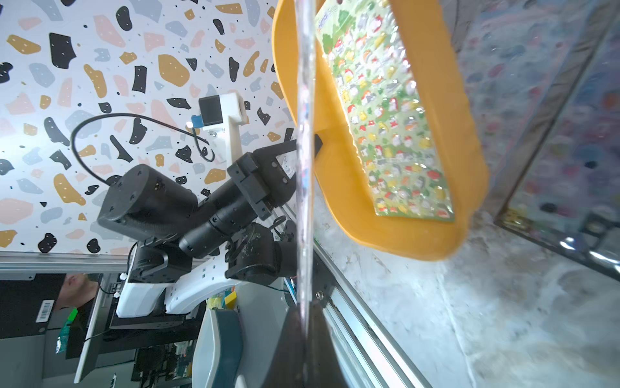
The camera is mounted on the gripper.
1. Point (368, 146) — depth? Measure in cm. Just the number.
25.2
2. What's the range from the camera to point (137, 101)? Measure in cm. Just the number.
50.5
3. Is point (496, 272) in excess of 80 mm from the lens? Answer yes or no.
Yes
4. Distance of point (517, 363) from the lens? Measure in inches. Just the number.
7.0
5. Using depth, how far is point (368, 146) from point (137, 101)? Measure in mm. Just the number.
550
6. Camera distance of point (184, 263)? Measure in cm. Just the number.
26.6
